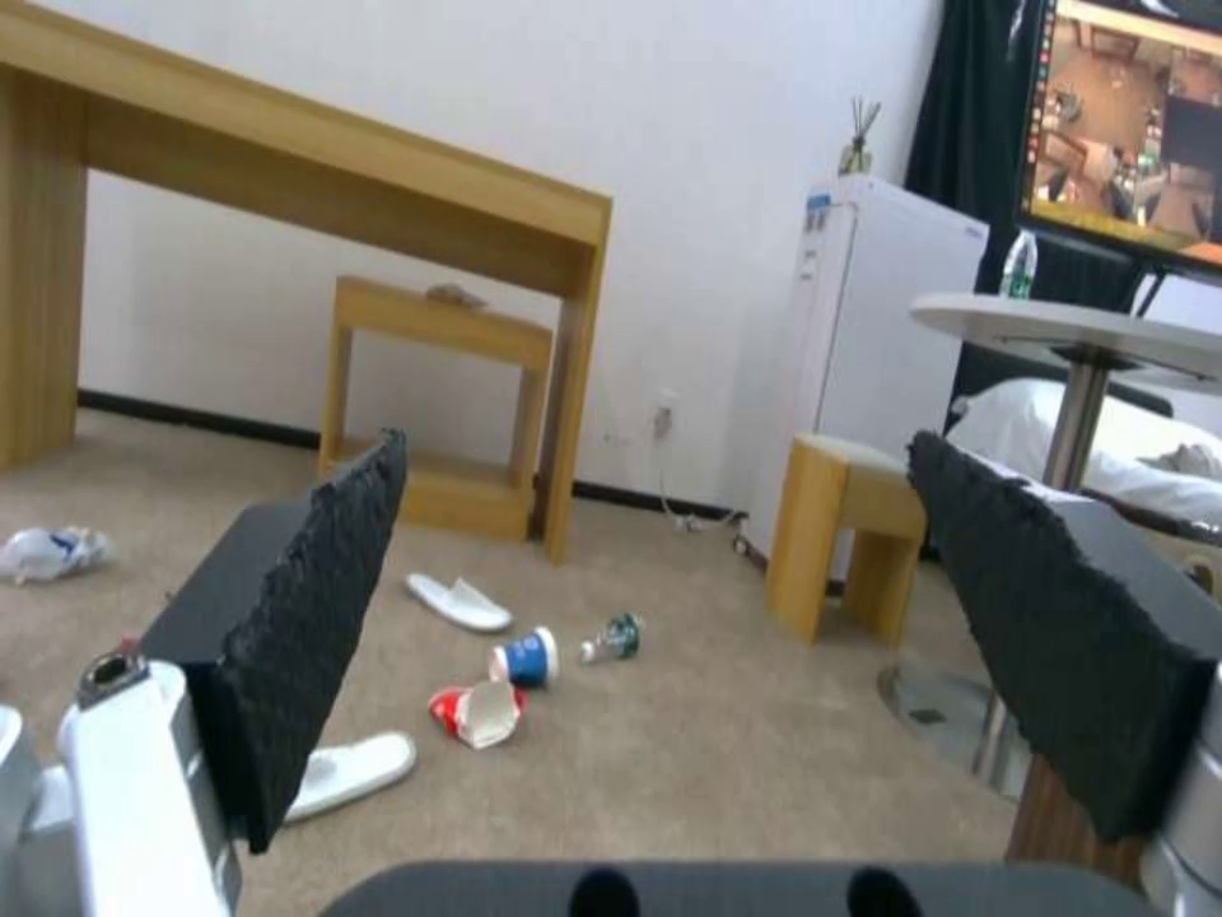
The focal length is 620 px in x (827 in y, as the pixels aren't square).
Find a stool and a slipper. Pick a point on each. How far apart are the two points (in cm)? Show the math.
Stool: at (842, 485), depth ≈ 163.7 cm
Slipper: at (465, 606), depth ≈ 129.9 cm
Gap in the image plane ≈ 94.1 cm
Depth gap = 163.7 - 129.9 = 33.8 cm
Distance = √(gap in the image plane² + depth gap²) = √(94.1² + 33.8²) = 100.0 cm
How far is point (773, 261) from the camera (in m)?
2.447
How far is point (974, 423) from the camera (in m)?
2.580
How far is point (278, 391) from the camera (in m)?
2.041
